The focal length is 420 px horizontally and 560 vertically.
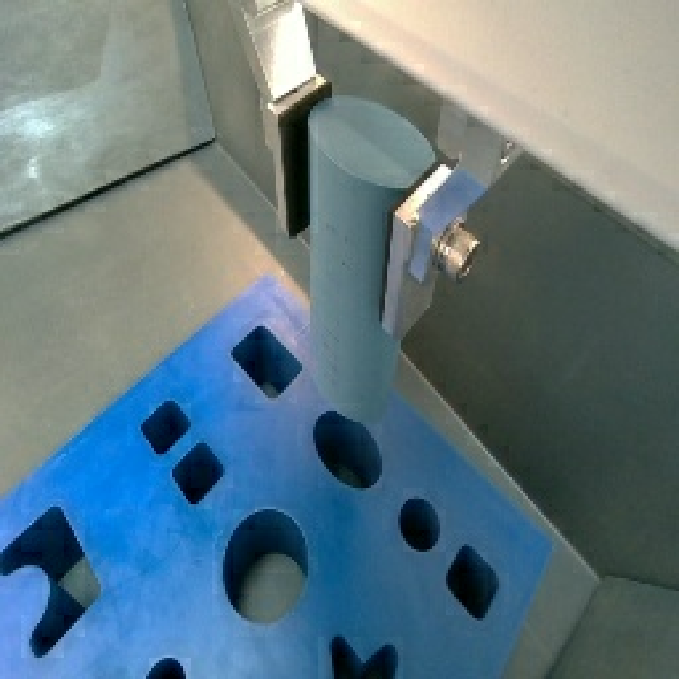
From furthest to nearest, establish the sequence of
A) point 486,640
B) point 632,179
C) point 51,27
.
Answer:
point 51,27 → point 486,640 → point 632,179

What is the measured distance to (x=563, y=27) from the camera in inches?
2.43

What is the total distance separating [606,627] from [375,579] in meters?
0.139

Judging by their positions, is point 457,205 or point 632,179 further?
point 457,205

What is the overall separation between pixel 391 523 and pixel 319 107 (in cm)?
16.4

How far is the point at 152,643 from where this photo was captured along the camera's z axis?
190 millimetres

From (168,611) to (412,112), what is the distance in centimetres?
27.4

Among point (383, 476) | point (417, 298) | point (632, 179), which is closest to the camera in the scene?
point (632, 179)

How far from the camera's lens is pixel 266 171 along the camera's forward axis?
432 millimetres

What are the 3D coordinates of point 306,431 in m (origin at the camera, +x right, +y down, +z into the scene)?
(-0.015, 0.041, 0.249)

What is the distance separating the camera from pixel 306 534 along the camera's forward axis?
218 mm

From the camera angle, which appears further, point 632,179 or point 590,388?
point 590,388

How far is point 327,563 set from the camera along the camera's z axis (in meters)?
0.212

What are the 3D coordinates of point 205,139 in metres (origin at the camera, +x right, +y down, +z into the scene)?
(-0.149, -0.177, 0.487)

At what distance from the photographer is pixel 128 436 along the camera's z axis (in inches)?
9.56

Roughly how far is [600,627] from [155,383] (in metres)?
0.286

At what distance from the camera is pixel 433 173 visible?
11.3 centimetres

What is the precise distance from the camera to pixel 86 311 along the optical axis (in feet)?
1.165

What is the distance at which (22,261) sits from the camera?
0.383 meters

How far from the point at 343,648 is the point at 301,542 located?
0.046 meters

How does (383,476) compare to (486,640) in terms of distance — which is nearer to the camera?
(486,640)

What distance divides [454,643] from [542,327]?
5.92 inches

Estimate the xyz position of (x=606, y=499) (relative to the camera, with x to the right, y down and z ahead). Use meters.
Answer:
(0.167, 0.073, 0.249)
